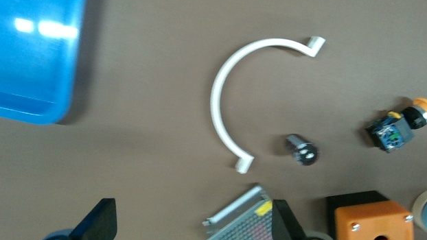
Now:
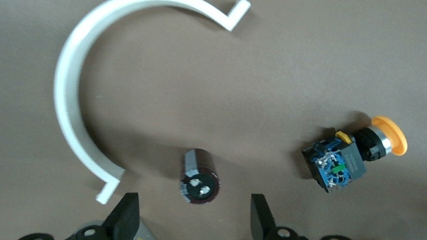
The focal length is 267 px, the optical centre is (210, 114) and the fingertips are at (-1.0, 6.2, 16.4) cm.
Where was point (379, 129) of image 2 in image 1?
[420, 106]
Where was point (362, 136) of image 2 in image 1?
[407, 112]
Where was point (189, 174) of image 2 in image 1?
[300, 147]
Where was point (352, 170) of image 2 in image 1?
[404, 136]
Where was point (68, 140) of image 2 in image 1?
[220, 133]
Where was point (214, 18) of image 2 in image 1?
[301, 51]
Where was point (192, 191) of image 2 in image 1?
[303, 157]
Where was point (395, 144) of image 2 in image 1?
out of view
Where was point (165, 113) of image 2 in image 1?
[272, 113]
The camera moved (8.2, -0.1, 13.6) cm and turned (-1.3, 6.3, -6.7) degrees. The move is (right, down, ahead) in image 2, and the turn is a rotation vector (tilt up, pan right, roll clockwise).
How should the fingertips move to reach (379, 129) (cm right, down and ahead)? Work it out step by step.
Match in image 1: (420, 106)
Lens distortion: small
With the camera's turn undone = (420, 106) rotated by (1.3, -6.3, 6.7) degrees = (376, 122)
Parallax in y = 122 - 129 = -7 px, too small to triangulate
Depth ≈ 22.8 cm
Right of the camera ≈ 14.6 cm
Down from the camera ≈ 1.3 cm
Offset = (right, down, depth) - fingertips = (14.6, 1.3, 22.8) - (-1.0, 6.2, 16.4) = (15.6, -4.9, 6.4) cm
Would closing now pinch that exact spot? no
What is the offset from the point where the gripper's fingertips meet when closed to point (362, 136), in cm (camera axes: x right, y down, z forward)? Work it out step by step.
Match in image 1: (407, 112)
Lens distortion: small, but there's too little parallax to triangulate reliably
Depth ≈ 22.9 cm
Right of the camera = (x - centre x) * depth / focal length = (362 - 210) * 22.9 / 267 = 13.0 cm
Down from the camera = (y - centre y) * depth / focal length = (136 - 114) * 22.9 / 267 = 1.9 cm
Offset = (right, down, depth) - fingertips = (13.0, 1.9, 22.9) - (-1.0, 6.2, 16.4) = (14.0, -4.3, 6.5) cm
Would closing now pinch that exact spot? no
